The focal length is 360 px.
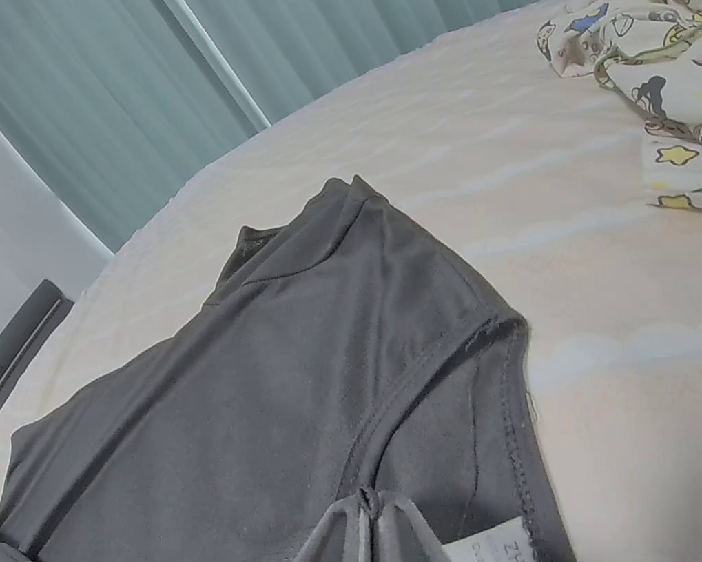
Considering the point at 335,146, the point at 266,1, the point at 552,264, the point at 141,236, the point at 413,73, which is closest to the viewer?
the point at 552,264

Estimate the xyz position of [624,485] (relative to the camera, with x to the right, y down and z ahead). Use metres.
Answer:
(0.081, 0.058, 0.078)

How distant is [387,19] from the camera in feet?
3.876

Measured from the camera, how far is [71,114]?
1620 millimetres

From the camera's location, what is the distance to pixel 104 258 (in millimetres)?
2315

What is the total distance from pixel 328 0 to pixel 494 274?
1458 mm

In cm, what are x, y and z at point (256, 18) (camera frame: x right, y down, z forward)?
(-37.8, -105.2, 124.1)

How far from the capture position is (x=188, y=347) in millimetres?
250

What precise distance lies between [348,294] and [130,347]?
316mm

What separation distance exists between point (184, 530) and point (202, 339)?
0.139 metres

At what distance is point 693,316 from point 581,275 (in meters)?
0.050

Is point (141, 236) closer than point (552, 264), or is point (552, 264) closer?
point (552, 264)

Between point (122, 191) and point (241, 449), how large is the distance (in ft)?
7.707

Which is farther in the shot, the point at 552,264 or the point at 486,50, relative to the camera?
the point at 486,50

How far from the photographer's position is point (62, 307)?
73.11 inches

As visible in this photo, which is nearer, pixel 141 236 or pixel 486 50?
pixel 486 50

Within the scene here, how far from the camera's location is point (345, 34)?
1241 mm

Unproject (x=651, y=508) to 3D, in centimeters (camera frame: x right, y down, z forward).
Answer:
(8.5, 6.2, 6.9)

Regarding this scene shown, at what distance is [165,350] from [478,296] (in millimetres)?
248

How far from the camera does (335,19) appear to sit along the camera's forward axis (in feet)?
3.970

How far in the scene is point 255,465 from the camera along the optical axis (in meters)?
0.146

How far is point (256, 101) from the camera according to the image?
1.491 metres

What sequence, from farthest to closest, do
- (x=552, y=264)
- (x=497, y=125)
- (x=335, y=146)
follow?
(x=335, y=146), (x=497, y=125), (x=552, y=264)
